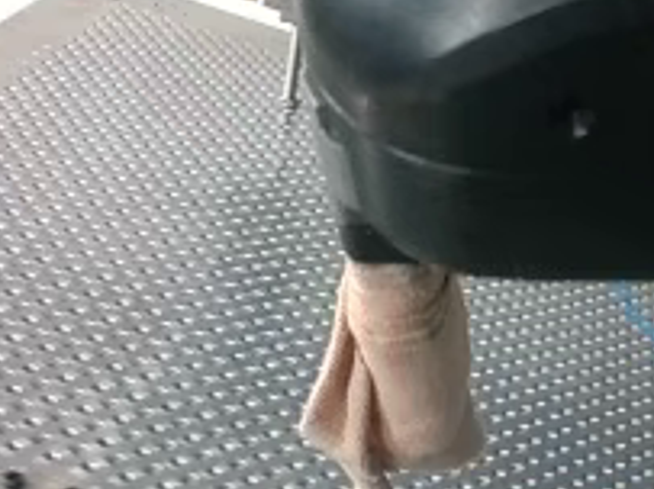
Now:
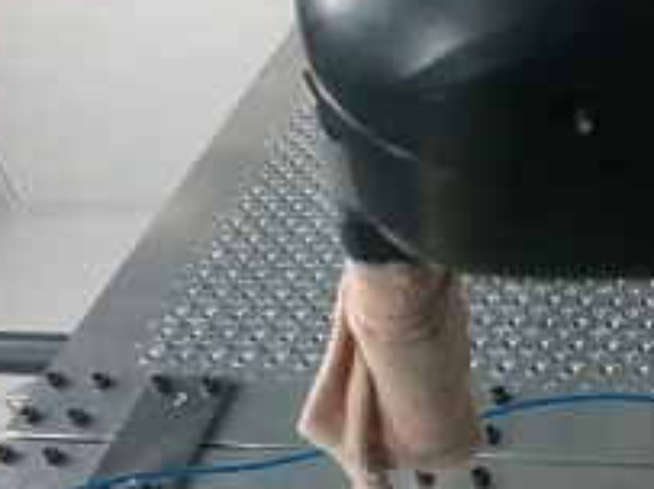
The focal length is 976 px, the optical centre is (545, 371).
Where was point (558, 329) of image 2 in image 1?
[167, 439]
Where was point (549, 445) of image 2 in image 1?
out of view
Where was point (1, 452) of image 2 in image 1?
out of view
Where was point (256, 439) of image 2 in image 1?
out of view
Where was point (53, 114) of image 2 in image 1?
out of view
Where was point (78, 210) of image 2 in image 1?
out of view
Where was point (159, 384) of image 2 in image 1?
out of view
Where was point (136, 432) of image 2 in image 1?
out of view
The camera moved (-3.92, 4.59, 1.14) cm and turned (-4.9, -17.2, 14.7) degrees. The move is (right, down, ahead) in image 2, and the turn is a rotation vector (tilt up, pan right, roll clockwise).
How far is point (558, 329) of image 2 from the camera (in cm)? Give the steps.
Match in image 1: (167, 439)
Lens distortion: small
Corrected for the turn = (167, 439) rotated by (4.9, 17.2, -14.7) degrees = (492, 405)
Disparity in y = 405 − 329 = 76 px
Pixels from centre = 405 − 371 = 34 px
Depth = (focal length × move down − pixels from centre × move ahead) ÷ disparity = (976 × 4.59 − 34 × 1.14) ÷ 76 = (4479.84 − 38.76) ÷ 76 = 4441.08 ÷ 76 = 58.4 cm
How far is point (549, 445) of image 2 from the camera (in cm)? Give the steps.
Match in image 1: out of view, so can't triangulate
Depth by eye ≈ 51.9 cm
